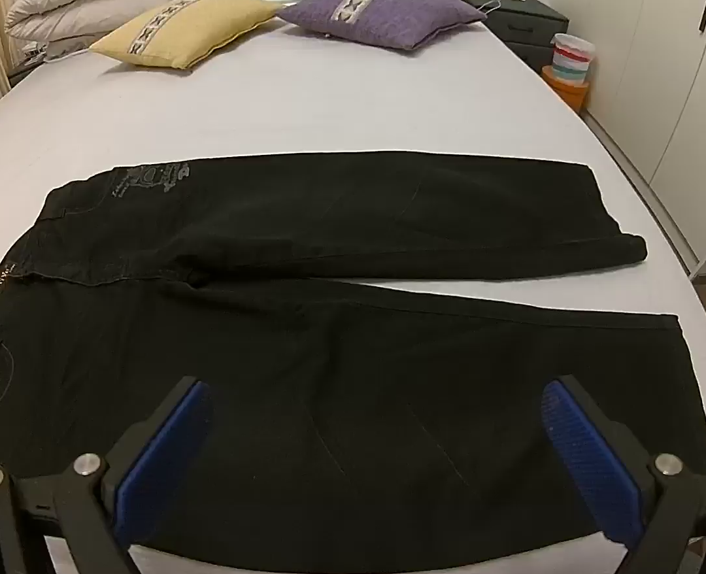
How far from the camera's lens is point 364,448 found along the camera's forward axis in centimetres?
24.2

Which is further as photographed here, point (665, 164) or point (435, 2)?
point (665, 164)

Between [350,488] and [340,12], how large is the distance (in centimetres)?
98.6

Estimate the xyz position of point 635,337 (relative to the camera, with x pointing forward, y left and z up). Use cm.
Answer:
(28.0, -23.6, -4.7)

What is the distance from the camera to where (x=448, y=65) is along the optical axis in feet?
2.362

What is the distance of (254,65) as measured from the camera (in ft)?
2.396

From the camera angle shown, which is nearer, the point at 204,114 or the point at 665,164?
the point at 204,114

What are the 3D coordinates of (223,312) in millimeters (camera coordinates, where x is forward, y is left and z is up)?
(306, 101, -20)

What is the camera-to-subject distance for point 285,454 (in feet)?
0.785

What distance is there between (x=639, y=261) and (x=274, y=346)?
0.361 metres

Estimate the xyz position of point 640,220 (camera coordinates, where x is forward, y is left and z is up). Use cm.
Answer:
(39.1, -34.2, 7.5)

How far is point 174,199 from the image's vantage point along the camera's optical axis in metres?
0.397

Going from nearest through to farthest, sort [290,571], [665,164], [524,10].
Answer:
[290,571], [665,164], [524,10]

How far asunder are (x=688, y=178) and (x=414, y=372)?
4.716ft

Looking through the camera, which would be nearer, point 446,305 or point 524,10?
point 446,305

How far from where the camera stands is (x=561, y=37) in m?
1.418

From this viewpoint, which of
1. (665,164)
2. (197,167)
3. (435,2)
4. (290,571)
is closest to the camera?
(290,571)

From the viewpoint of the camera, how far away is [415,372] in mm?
274

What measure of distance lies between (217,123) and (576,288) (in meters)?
0.530

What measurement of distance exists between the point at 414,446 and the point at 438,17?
968 mm

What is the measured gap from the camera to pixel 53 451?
0.227m

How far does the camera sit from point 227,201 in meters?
0.370

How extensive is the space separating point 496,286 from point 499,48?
32.14 inches
